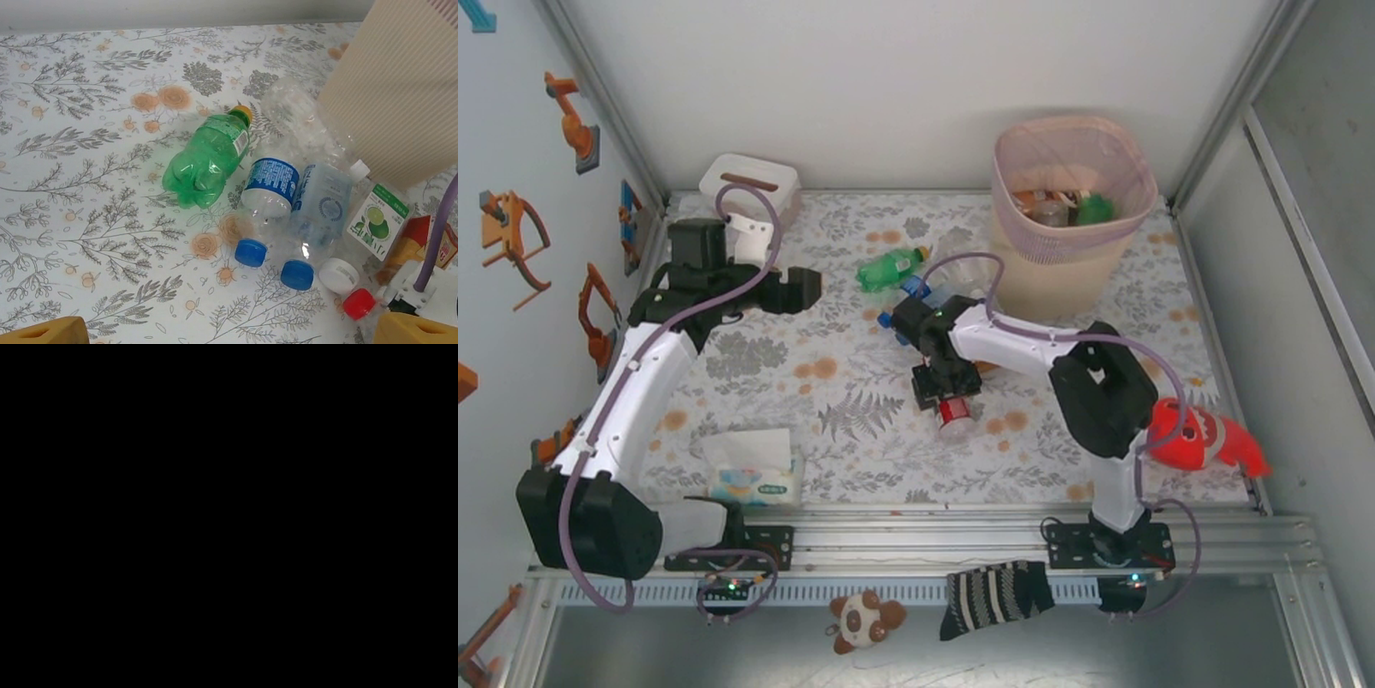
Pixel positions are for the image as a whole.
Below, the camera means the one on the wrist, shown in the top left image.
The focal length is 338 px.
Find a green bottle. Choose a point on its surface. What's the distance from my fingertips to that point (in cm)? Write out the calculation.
Where the fingertips would meet: at (230, 332), depth ≈ 9.3 cm
Green bottle: at (206, 164), depth ≈ 32.9 cm
Forward = object depth - fingertip depth = 32.9 - 9.3 = 23.6 cm
Right of the fingertips ≈ -1.9 cm
Down from the fingertips ≈ -7.5 cm
Distance = sqrt(forward^2 + right^2 + down^2) = sqrt(23.6^2 + (-1.9)^2 + (-7.5)^2) = 24.8 cm
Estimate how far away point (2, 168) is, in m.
0.339
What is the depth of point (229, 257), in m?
0.366
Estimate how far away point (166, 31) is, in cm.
49.2
